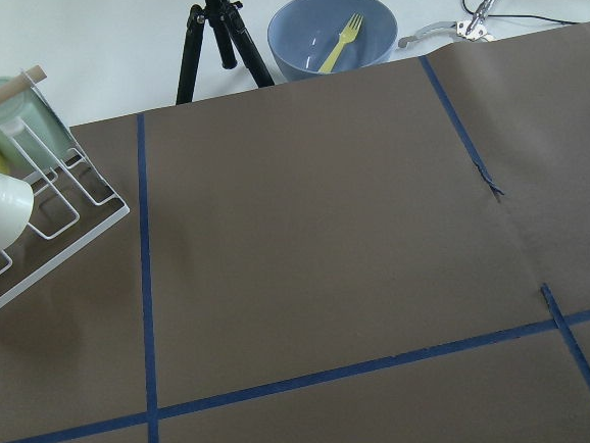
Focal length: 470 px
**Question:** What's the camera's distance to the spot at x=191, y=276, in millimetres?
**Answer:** Close to 517 mm.

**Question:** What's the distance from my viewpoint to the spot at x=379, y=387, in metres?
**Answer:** Depth: 0.444 m.

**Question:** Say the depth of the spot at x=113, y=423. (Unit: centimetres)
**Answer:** It's 44.4 cm away.

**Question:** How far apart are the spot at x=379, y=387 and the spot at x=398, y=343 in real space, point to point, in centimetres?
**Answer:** It comes to 4.7 cm.

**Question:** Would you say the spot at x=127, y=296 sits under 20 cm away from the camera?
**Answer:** no

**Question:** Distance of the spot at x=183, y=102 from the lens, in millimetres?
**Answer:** Roughly 714 mm from the viewpoint.

